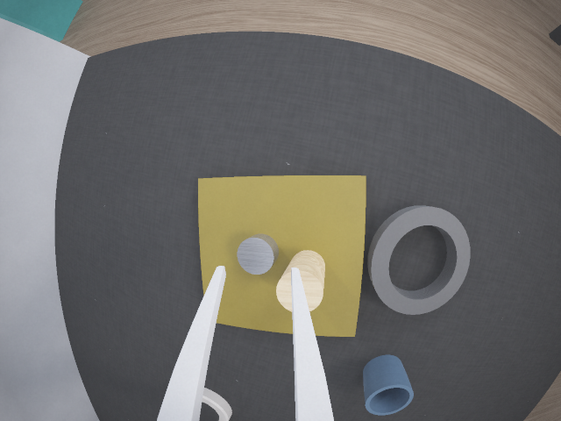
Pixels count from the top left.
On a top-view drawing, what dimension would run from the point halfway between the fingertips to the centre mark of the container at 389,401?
~213 mm
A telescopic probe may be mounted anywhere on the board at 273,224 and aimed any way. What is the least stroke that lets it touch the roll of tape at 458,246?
~7 mm
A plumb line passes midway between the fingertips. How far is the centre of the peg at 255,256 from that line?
~39 mm
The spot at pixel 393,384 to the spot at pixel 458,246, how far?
~155 mm
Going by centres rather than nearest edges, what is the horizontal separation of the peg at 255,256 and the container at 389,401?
~217 mm
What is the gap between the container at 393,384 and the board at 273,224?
~53 mm
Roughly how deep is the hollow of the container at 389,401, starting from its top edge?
~48 mm
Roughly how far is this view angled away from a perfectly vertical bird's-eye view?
~12 deg
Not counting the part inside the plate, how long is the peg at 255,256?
~22 mm
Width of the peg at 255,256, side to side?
~36 mm
